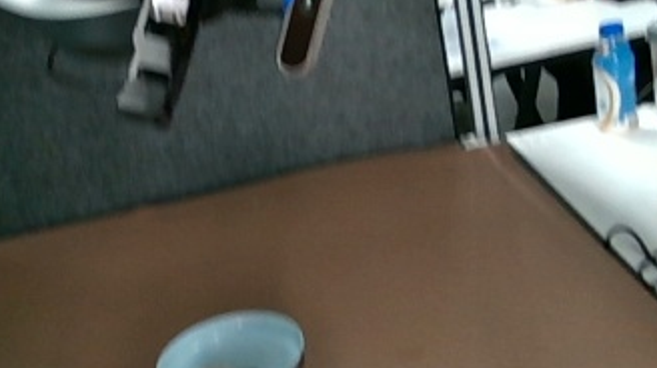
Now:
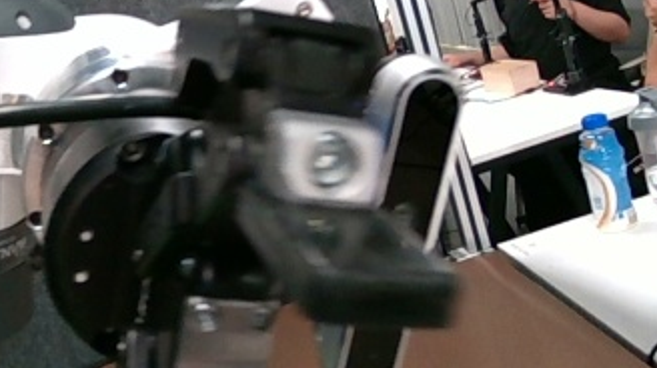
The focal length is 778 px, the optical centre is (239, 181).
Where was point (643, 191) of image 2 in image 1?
[649, 99]
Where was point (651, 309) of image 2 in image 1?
[622, 202]
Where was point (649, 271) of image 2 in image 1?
[632, 170]
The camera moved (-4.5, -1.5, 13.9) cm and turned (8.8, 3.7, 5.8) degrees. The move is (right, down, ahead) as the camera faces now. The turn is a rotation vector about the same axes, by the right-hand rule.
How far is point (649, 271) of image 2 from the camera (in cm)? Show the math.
In image 1: (632, 170)
Lens distortion: small
With the camera's turn undone = (632, 170) rotated by (-8.8, -3.7, -5.8) degrees = (576, 252)
Parallax in x = 576 − 649 = -73 px
Pixels from centre = 576 − 239 = 337 px
Depth = (focal length × move right − pixels from centre × move ahead) ÷ parallax = (778 × (-4.5) − 337 × 13.9) ÷ (-73) = (-3501 − 4684.3) ÷ (-73) = -8185.3 ÷ (-73) = 112.1 cm
